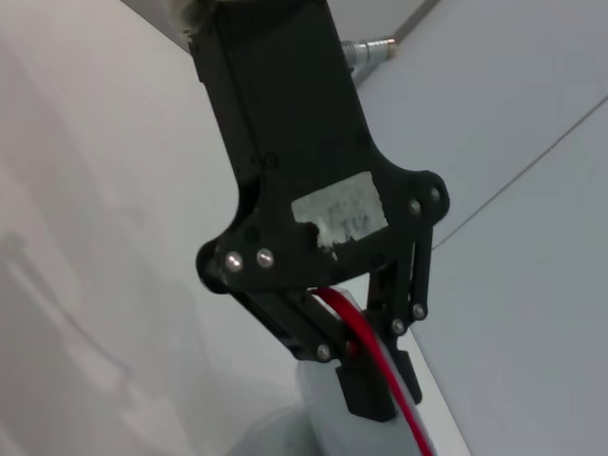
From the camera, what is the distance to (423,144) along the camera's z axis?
554mm

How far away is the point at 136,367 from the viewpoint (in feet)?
0.761

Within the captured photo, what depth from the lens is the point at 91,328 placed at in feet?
0.750

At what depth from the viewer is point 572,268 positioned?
425 millimetres

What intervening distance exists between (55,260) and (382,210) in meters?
0.150

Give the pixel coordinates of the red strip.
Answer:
(385, 368)

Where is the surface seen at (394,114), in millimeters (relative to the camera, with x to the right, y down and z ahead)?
(89, -111, 594)

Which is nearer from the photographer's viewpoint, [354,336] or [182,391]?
[354,336]

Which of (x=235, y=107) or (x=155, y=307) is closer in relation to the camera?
(x=235, y=107)

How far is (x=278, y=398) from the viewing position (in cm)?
28.2

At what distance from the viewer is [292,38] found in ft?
0.442

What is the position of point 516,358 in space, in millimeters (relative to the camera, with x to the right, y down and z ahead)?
(153, 94, 438)

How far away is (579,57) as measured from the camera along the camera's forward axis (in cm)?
46.1

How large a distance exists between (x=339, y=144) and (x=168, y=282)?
0.163 meters

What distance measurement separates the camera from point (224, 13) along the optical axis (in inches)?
5.05

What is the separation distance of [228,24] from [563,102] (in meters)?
0.398

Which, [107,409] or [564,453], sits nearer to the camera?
[107,409]

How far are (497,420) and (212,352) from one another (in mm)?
256
